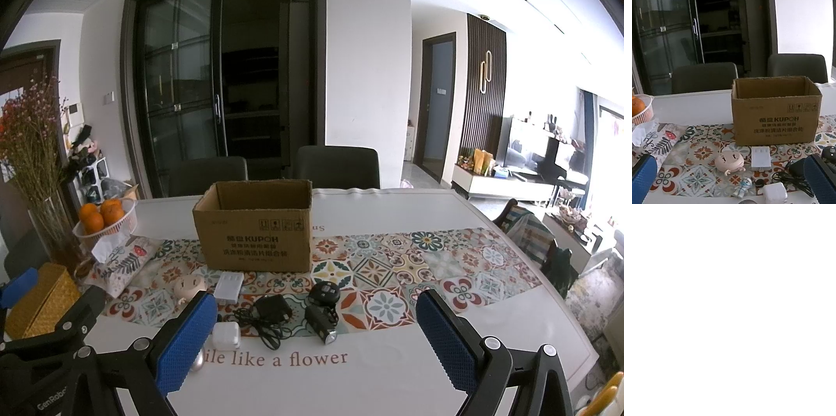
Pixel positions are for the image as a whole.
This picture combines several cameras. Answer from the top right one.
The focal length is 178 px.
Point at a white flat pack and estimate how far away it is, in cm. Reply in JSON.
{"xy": [760, 158], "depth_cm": 43.1}
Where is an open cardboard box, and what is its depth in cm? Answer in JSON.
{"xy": [776, 109], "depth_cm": 43.0}
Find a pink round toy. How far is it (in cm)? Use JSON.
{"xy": [730, 161], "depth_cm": 40.8}
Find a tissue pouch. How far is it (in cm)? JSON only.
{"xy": [654, 137], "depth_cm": 46.9}
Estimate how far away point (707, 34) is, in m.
1.75
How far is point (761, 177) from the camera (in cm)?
39.5
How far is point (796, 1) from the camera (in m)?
1.34
